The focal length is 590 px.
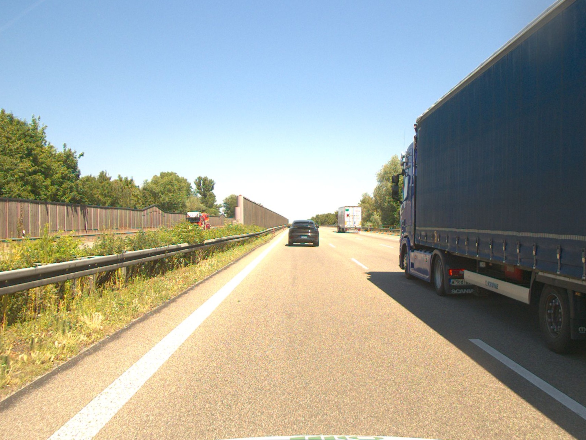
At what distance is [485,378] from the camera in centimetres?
582

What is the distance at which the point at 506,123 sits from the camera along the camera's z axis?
8.79 m

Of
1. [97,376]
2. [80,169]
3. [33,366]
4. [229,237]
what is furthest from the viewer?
[80,169]

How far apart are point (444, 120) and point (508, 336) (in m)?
5.69

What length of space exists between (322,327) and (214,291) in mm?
4917

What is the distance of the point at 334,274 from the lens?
17.6m

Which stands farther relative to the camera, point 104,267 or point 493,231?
point 104,267

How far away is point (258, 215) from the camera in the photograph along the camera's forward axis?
6700cm

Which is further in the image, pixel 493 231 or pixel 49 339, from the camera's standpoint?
pixel 493 231

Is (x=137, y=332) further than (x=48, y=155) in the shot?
No

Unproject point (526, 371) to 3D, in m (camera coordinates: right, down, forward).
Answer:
(2.45, 1.51, 6.16)

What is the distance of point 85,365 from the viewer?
6.27 metres

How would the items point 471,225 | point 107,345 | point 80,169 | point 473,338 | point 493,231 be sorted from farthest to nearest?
point 80,169 → point 471,225 → point 493,231 → point 473,338 → point 107,345

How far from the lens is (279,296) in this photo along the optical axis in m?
12.4

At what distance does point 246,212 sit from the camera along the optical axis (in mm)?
51800

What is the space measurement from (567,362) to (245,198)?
45.1 m

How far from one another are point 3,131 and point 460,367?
54484 millimetres

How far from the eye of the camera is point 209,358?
265 inches

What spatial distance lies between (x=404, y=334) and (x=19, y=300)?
5.39m

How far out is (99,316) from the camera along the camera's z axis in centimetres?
913

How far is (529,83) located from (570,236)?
2.33 m

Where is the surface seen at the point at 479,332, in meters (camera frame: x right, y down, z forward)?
(2.64, 1.52, 8.34)

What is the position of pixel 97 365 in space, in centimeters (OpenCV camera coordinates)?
(-209, 148, 638)
